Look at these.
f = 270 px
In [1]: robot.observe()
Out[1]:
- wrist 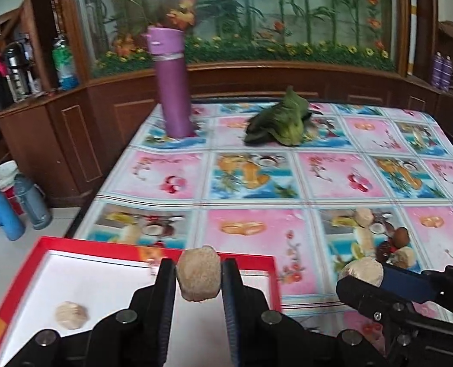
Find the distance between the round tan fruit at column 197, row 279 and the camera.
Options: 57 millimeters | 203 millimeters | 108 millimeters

108 millimeters

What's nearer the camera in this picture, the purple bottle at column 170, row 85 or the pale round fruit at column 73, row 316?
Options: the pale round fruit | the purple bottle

the pale round fruit

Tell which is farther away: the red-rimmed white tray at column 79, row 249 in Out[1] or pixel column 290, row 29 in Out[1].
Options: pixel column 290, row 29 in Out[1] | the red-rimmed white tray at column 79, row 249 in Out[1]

pixel column 290, row 29 in Out[1]

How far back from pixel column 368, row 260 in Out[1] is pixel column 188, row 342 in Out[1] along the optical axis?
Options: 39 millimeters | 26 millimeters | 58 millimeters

39 millimeters

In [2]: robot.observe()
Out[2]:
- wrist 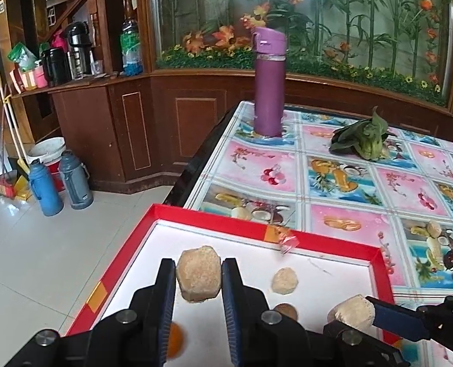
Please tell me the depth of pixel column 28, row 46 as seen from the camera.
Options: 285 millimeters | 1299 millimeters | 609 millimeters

1299 millimeters

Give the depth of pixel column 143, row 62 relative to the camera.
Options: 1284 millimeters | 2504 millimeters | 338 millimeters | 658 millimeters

1284 millimeters

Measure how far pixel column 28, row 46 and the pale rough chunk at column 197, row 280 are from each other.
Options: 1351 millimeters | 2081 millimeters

2081 millimeters

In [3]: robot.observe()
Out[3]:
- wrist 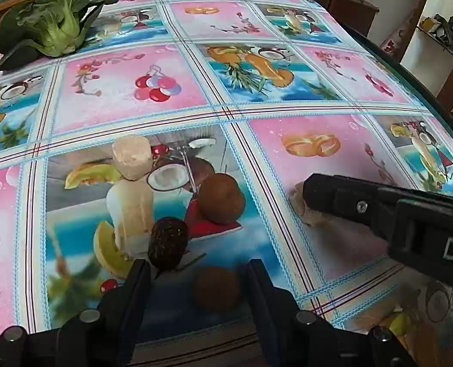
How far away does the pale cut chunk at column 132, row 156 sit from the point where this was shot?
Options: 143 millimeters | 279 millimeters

143 millimeters

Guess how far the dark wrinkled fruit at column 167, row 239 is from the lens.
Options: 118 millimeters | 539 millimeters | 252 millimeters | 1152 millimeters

118 millimeters

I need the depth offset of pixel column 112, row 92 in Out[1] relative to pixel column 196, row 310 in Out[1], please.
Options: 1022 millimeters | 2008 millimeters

1022 millimeters

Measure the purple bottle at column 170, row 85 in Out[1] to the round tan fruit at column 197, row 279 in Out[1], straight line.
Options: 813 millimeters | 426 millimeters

426 millimeters

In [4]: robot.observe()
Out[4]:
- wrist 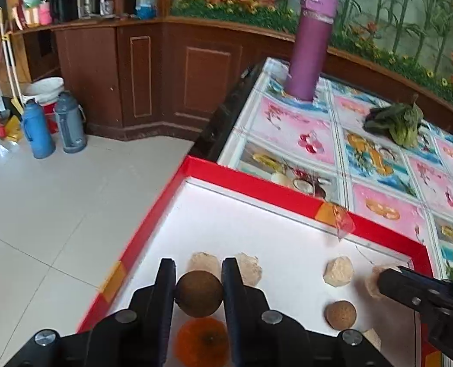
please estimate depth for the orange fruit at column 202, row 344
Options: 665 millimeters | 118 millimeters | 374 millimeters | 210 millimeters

118 millimeters

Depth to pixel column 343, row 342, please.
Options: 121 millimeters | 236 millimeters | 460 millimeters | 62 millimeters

62 millimeters

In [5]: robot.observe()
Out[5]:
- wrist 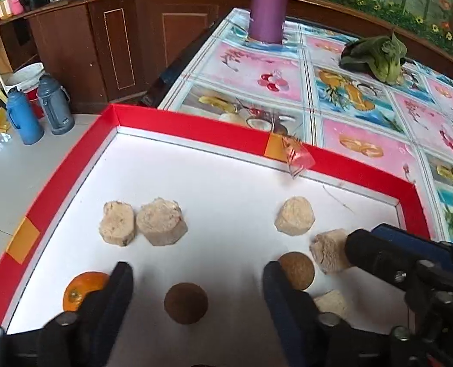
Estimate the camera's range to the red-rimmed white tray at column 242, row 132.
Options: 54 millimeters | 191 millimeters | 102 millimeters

191 millimeters

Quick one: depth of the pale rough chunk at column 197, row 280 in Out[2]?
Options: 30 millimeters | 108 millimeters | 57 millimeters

108 millimeters

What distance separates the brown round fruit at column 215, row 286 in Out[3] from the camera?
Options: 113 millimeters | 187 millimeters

113 millimeters

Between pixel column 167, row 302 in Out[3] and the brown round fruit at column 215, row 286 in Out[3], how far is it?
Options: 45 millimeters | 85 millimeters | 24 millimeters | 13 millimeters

24 millimeters

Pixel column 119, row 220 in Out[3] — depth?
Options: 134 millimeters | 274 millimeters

134 millimeters

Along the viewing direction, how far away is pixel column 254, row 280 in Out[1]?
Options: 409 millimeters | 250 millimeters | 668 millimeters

250 millimeters

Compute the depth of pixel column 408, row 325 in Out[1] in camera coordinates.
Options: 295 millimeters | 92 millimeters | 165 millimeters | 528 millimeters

92 millimeters

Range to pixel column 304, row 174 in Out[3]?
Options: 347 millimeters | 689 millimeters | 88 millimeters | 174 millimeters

174 millimeters

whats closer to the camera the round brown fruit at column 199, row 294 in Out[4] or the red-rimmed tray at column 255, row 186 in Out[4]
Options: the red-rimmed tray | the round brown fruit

the round brown fruit

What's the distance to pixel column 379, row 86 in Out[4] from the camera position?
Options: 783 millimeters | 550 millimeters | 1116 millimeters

1116 millimeters

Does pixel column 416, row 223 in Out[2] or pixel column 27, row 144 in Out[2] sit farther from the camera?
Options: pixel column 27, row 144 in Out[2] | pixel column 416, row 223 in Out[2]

pixel column 27, row 144 in Out[2]

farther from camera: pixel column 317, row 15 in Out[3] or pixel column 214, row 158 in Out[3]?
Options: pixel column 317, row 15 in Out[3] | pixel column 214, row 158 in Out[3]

pixel column 317, row 15 in Out[3]

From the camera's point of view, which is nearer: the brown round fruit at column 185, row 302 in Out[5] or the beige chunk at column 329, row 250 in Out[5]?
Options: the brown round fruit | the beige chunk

the brown round fruit

